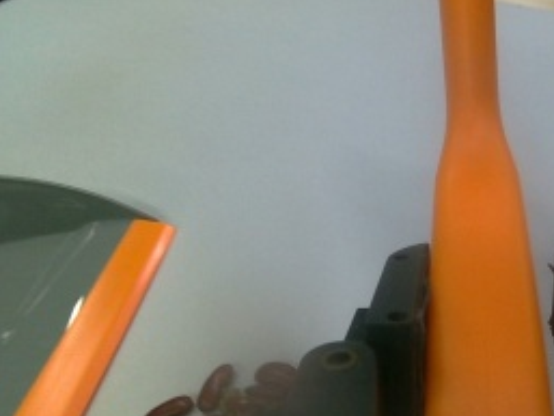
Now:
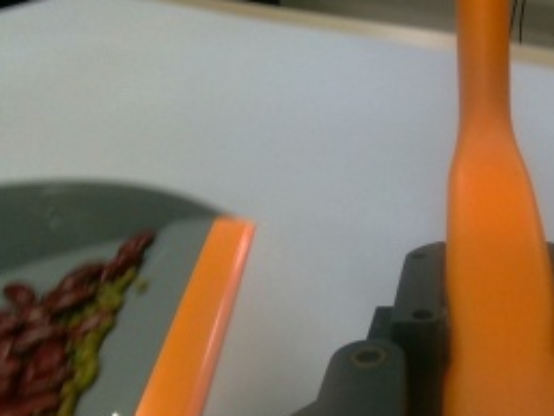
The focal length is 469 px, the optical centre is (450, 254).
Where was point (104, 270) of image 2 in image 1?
moved
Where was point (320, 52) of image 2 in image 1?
[402, 23]
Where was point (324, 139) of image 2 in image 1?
[398, 174]
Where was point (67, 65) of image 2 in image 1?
[129, 46]
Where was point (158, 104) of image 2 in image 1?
[214, 108]
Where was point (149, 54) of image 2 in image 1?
[212, 28]
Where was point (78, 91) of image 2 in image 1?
[136, 86]
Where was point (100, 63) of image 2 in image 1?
[161, 42]
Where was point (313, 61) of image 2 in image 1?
[394, 37]
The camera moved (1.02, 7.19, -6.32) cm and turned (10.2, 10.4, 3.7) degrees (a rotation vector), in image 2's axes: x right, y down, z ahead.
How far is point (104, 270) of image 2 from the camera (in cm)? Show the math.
Same point in image 1: it moved, so can't triangulate
Depth by eye ≈ 19.1 cm
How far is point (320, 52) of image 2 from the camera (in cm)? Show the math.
Same point in image 1: (402, 23)
Lens distortion: small
With the camera's turn undone = (402, 23) rotated by (-10.2, -10.4, -3.7) degrees = (308, 119)
Shift in y = 119 − 52 = 67 px
Pixels from centre = 119 − 254 = -135 px
Depth = (focal length × move down − pixels from centre × move ahead) ÷ shift = (469 × 7.19 − (-135) × (-6.32)) ÷ 67 = (3372.11 − 853.2) ÷ 67 = 2518.91 ÷ 67 = 37.6 cm
